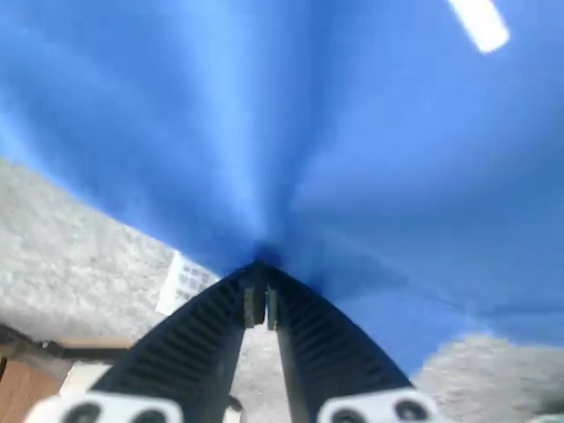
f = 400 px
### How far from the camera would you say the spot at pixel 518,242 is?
The depth is 11.4 cm.

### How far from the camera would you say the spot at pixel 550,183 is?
The depth is 10.0 cm.

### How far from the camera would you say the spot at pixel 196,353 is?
The depth is 9.1 cm.

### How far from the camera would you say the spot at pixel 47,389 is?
The depth is 24.9 cm.

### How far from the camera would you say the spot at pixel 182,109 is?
The depth is 10.3 cm.

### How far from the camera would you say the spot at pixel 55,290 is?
The depth is 17.5 cm.

